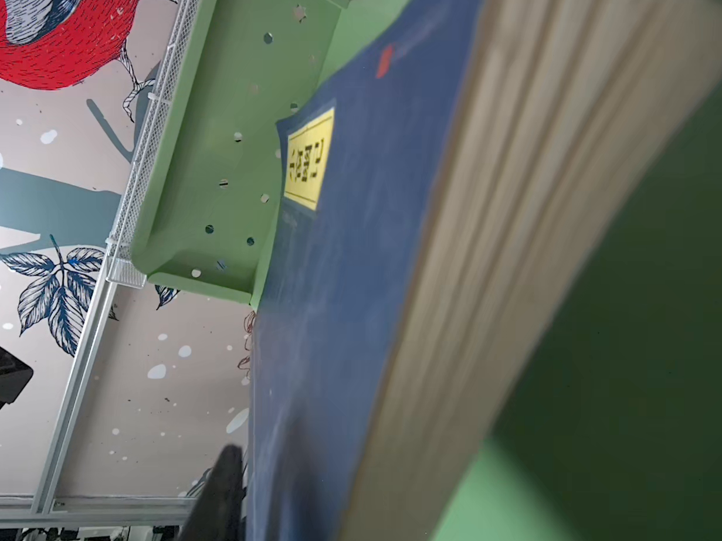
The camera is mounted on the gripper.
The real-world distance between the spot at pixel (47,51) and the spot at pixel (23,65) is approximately 1.4 inches.
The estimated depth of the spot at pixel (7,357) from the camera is 8.1 inches.
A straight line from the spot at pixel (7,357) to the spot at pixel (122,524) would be 28.4 inches long.
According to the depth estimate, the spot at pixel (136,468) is 29.0 inches from the camera.
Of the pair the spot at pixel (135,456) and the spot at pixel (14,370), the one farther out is the spot at pixel (135,456).
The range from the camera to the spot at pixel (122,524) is 29.0 inches.
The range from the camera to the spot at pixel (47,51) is 17.6 inches.
